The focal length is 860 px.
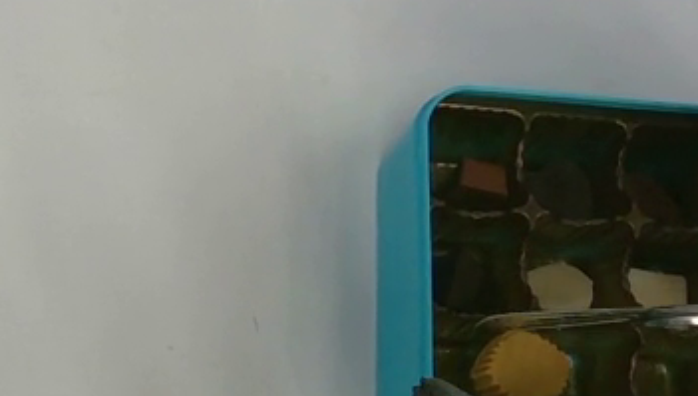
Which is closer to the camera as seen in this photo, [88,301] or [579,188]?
[88,301]

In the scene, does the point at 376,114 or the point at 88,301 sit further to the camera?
the point at 376,114

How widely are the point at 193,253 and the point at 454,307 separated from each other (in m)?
0.112

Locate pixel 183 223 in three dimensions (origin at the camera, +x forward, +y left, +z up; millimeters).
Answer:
(377, 73, -11)

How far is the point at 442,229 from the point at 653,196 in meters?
0.097

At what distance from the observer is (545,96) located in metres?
0.373

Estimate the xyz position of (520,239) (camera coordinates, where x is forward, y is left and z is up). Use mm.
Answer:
(370, -67, -18)

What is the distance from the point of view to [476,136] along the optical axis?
38.0 cm

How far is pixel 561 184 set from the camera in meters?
0.391

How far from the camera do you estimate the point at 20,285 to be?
350 mm

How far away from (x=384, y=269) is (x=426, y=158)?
5.5 cm

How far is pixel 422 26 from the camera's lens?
1.436 feet

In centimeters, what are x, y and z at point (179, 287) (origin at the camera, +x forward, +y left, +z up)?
(36.8, 7.4, -3.9)

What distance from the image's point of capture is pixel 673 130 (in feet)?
1.290

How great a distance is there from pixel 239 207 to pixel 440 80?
0.381 ft

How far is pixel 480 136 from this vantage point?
380mm

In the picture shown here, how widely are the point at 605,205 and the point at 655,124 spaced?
0.038 meters

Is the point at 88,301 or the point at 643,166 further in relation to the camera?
the point at 643,166

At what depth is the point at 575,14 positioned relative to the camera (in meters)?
0.460

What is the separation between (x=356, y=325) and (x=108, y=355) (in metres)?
0.109

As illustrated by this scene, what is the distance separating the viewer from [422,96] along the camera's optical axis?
42.6 centimetres
